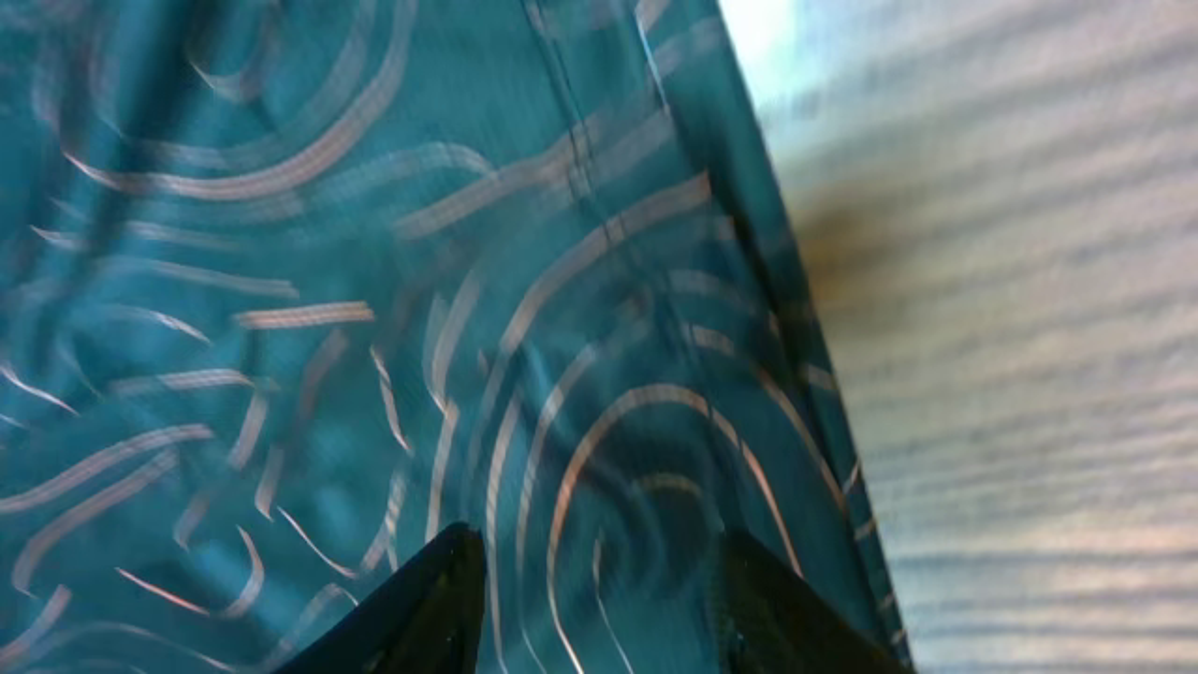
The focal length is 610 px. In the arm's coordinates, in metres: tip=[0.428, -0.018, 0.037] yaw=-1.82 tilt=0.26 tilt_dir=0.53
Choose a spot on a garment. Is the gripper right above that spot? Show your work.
Garment: pixel (405, 291)
Where the gripper would land: (630, 443)
Gap right in the image ≈ -0.053 m
Gap up in the image ≈ 0.032 m
Image right, in the arm's axes = (cos(yaw), sin(yaw)) = (cos(-1.82), sin(-1.82)) = (-0.247, -0.969)
Image up, in the arm's axes = (-sin(yaw), cos(yaw)) = (0.969, -0.247)
Move = gap right × image right + gap up × image up = -0.053 × (-0.247, -0.969) + 0.032 × (0.969, -0.247) = (0.044, 0.043) m
New position = tip + move = (0.428, -0.018) + (0.044, 0.043) = (0.472, 0.025) m
Distance to move = √(0.044² + 0.043²) = 0.062 m
Lined up (within 0.02 m)? 0.062 ≥ 0.02, so no
